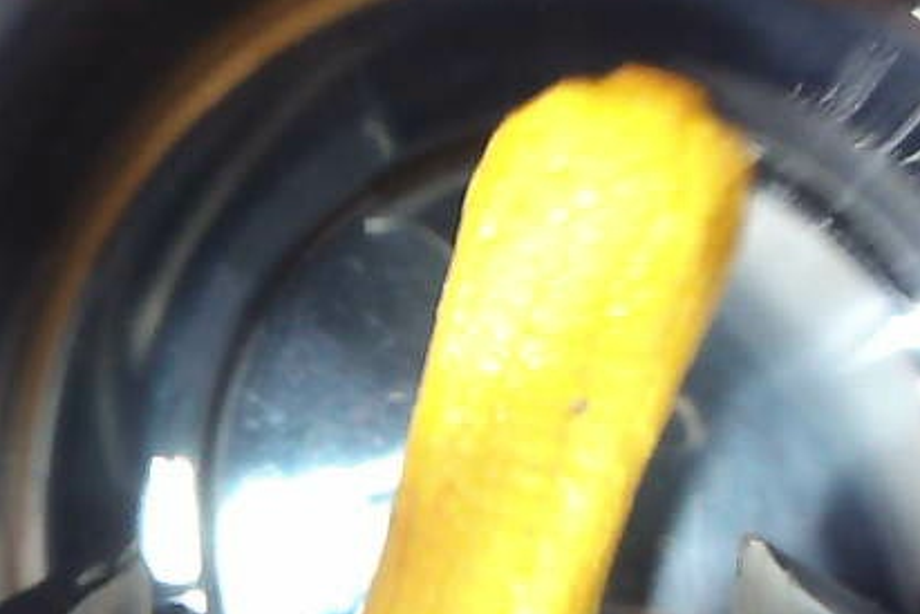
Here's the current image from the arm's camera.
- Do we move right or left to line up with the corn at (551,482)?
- Right, that's it.
